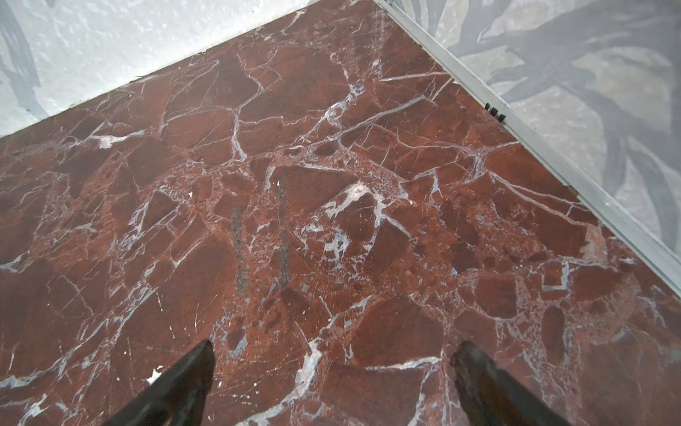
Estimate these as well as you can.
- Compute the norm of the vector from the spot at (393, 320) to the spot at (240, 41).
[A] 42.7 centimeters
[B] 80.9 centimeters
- A
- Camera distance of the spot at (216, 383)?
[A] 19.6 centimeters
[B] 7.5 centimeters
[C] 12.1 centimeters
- A
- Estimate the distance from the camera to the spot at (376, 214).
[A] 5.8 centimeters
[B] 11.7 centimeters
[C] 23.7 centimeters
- C
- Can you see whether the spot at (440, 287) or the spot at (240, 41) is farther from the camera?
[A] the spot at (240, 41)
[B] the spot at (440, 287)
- A
